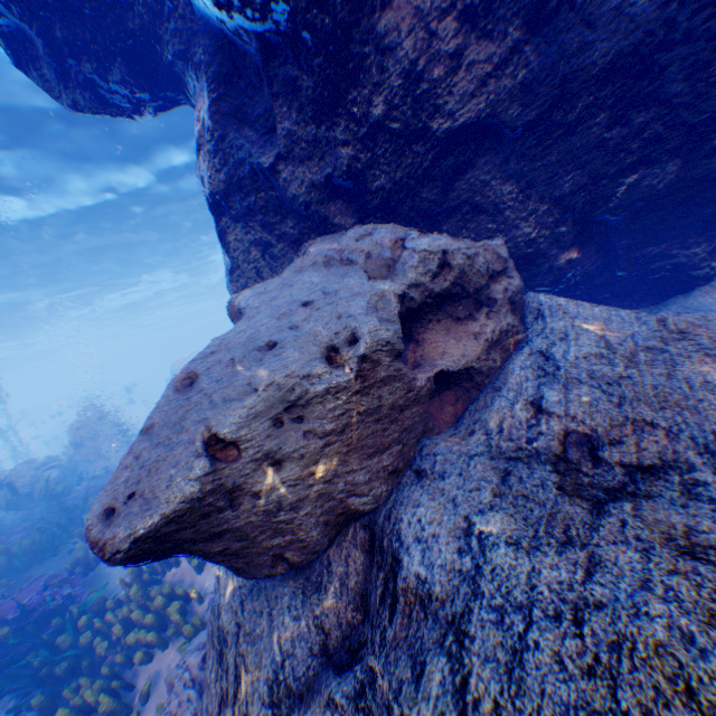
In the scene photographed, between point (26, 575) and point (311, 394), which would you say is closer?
point (311, 394)

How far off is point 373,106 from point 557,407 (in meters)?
3.01

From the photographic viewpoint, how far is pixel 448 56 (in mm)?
3014

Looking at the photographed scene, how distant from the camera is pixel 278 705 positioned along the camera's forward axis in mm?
2131

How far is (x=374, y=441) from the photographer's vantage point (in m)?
2.70

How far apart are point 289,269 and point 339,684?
3.29m

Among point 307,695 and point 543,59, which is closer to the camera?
point 307,695

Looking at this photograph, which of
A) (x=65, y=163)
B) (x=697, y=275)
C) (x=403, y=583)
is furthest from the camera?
(x=65, y=163)

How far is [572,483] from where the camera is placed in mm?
2143

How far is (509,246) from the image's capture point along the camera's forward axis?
13.8 ft

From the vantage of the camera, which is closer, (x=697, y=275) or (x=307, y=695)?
(x=307, y=695)

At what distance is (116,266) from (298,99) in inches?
1066

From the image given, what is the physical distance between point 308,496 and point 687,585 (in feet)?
6.52

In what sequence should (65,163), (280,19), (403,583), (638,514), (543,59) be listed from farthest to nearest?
(65,163) → (543,59) → (280,19) → (403,583) → (638,514)

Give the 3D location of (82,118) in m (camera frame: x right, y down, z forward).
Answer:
(-8.26, -7.18, 10.72)

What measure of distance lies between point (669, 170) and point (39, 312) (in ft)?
126

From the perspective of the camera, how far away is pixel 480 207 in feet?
13.3

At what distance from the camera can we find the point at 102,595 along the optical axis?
254 inches

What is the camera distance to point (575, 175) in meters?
3.63

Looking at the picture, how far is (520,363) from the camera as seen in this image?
3.15 meters

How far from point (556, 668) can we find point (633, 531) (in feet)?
2.33

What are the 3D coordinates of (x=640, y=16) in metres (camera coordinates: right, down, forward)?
(2.11, -2.55, 2.67)

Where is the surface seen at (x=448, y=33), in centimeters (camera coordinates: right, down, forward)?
(74, -267, 294)
